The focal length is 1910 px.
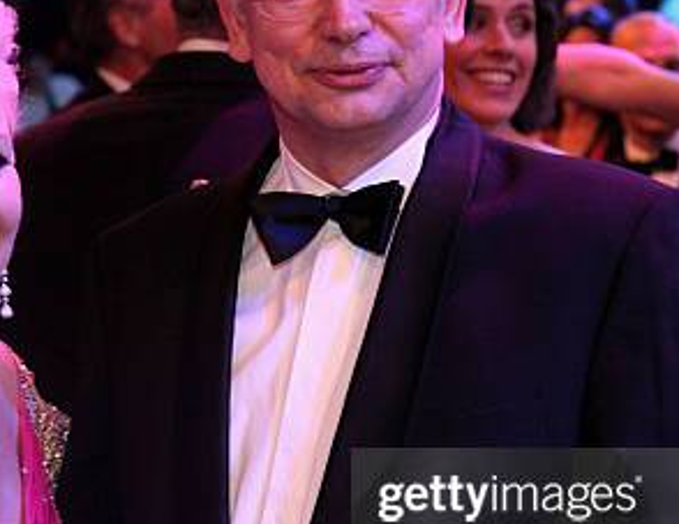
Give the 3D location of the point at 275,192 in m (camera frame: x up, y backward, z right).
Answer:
(0.07, -1.91, -0.06)

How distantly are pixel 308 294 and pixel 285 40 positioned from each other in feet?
0.82

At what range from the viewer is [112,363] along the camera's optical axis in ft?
6.35

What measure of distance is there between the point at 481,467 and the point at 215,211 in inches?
17.1

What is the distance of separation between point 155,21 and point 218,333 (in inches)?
87.9

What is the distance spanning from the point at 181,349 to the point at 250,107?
133 cm

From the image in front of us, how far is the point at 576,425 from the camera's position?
171cm

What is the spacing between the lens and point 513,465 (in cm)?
170

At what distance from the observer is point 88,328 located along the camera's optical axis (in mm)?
1980

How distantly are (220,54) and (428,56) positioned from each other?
1.33m

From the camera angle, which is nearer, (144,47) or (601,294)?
(601,294)

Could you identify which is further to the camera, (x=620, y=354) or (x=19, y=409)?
(x=19, y=409)

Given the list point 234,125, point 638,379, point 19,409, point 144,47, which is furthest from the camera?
point 144,47

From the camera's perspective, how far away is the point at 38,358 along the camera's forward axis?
3.14m

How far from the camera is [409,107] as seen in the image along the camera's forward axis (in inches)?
74.1

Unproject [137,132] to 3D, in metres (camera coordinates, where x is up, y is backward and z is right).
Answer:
(0.21, -3.16, -0.34)

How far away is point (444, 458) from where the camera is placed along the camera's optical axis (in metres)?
1.72

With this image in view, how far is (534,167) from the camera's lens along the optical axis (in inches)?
72.7

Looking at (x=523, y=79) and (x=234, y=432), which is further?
(x=523, y=79)

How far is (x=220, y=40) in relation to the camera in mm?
3190

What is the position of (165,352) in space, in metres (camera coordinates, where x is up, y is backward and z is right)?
(-0.09, -1.88, -0.17)

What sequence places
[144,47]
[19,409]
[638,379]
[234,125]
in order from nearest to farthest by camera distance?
[638,379] < [19,409] < [234,125] < [144,47]

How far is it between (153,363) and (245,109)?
1.31 meters
